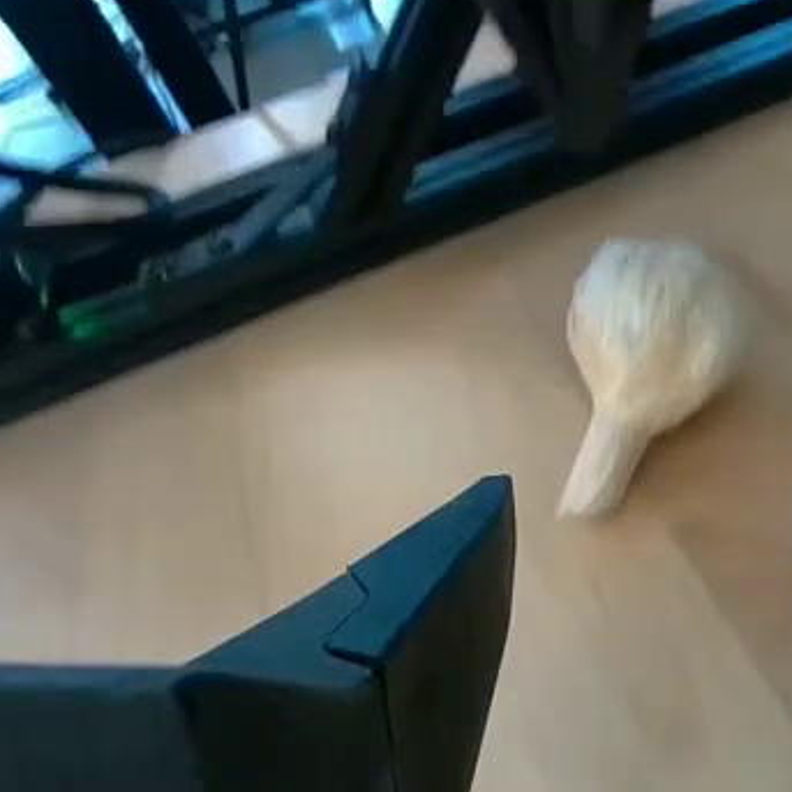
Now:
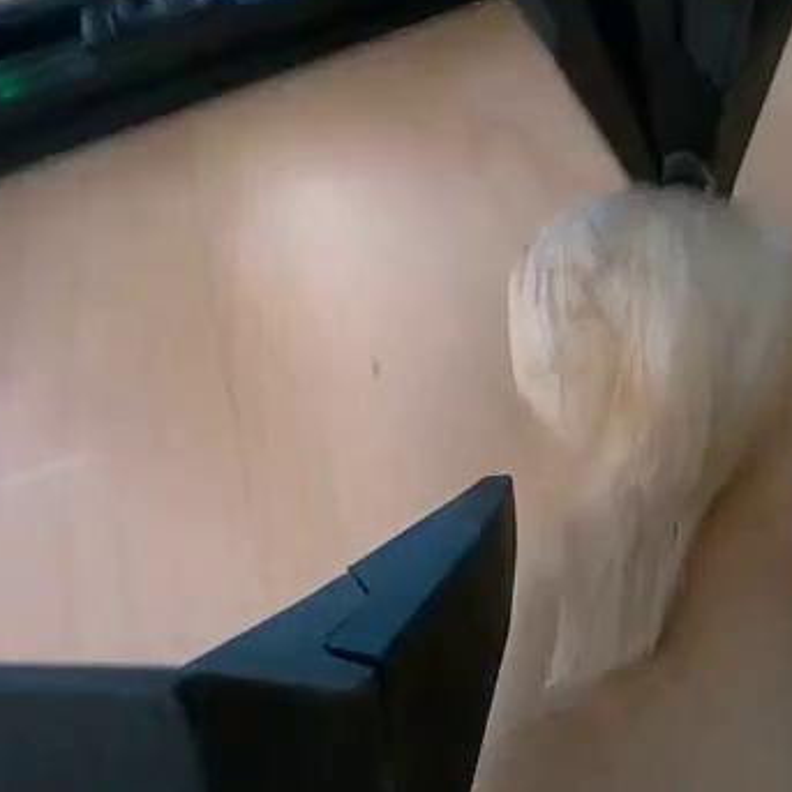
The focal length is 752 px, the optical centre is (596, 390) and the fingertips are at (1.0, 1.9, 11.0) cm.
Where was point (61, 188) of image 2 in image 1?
[118, 405]
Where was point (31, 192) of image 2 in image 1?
[91, 411]
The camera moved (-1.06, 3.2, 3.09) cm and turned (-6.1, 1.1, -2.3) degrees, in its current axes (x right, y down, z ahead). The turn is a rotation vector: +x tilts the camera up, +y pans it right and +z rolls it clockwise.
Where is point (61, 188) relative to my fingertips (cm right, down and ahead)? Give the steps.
Match in image 1: (118, 405)
Lens distortion: small
Corrected for the turn = (118, 405) rotated by (6.1, -1.1, 2.3) degrees = (96, 305)
Shift in y = 305 - 188 = 117 px
Pixels from centre = 305 - 390 = -85 px
Depth = (focal length · move down - pixels from centre · move ahead) / shift = (752 · 3.2 - (-85) · 3.09) / 117 = (2406.4 - (-262.65)) / 117 = 2669.05 / 117 = 22.8 cm
Right of the camera ≈ -16.5 cm
Down from the camera ≈ -6.2 cm
From the fingertips = (right, down, depth) - fingertips = (-16.5, -6.2, 22.8) - (1.0, 1.9, 11.0) = (-17.5, -8.1, 11.8) cm
Is that point where the fingertips would close? no
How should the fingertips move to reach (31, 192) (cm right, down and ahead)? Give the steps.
Match in image 1: (91, 411)
Lens distortion: small
Corrected for the turn = (91, 411) rotated by (6.1, -1.1, 2.3) degrees = (69, 310)
Shift in y = 310 - 192 = 118 px
Pixels from centre = 310 - 390 = -80 px
Depth = (focal length · move down - pixels from centre · move ahead) / shift = (752 · 3.2 - (-80) · 3.09) / 118 = (2406.4 - (-247.2)) / 118 = 2653.6 / 118 = 22.5 cm
Right of the camera ≈ -17.2 cm
Down from the camera ≈ -6.0 cm
From the fingertips = (right, down, depth) - fingertips = (-17.2, -6.0, 22.5) - (1.0, 1.9, 11.0) = (-18.2, -7.9, 11.5) cm
Is that point where the fingertips would close? no
